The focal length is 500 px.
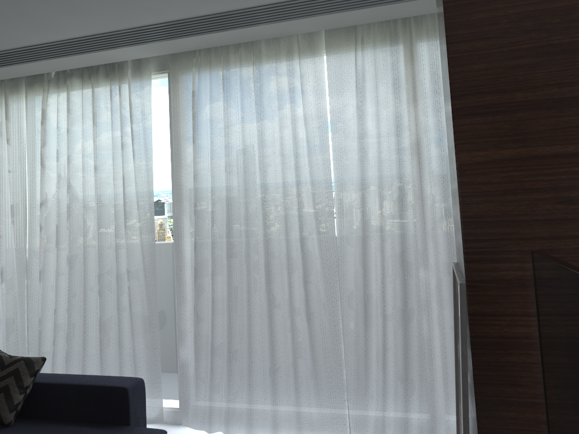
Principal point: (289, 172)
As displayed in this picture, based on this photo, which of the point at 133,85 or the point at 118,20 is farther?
the point at 133,85

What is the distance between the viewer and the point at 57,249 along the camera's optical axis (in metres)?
3.72

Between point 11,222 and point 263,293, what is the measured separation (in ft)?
7.00

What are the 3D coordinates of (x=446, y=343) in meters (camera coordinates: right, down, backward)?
(0.92, 1.00, -2.91)

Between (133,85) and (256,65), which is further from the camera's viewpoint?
(133,85)

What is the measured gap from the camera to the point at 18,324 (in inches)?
150

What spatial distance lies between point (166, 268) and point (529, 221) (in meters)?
2.81

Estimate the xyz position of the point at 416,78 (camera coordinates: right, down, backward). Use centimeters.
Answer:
(77, -57, -303)

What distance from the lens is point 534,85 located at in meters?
1.29

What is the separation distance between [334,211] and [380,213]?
1.32 ft

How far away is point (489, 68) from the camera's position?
132 cm

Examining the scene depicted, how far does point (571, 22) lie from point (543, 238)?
0.56 meters

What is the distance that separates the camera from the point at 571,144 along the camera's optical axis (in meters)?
1.26

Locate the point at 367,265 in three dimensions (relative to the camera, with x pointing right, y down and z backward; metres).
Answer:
(0.47, 0.56, -3.00)

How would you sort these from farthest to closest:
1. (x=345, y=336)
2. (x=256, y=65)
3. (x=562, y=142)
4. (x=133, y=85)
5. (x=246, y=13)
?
(x=133, y=85) → (x=256, y=65) → (x=345, y=336) → (x=246, y=13) → (x=562, y=142)

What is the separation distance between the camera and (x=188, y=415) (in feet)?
10.8

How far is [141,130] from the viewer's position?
11.9 feet

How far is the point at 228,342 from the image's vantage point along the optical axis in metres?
3.22

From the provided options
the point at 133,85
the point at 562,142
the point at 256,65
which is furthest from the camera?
the point at 133,85

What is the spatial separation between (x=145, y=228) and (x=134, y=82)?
107 centimetres

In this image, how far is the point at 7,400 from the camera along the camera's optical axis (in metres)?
2.78

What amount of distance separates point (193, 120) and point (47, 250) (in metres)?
1.53

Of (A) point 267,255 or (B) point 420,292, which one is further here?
(A) point 267,255
